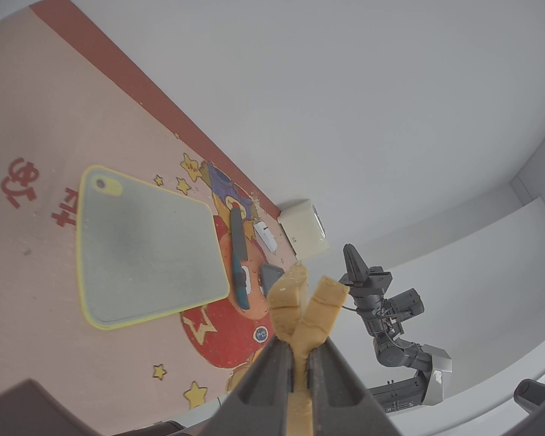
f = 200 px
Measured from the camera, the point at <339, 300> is 2.6 in away.
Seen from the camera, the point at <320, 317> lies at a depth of 2.6 in.
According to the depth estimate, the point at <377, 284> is 14.7 in from the camera.
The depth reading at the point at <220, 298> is 12.6 in.
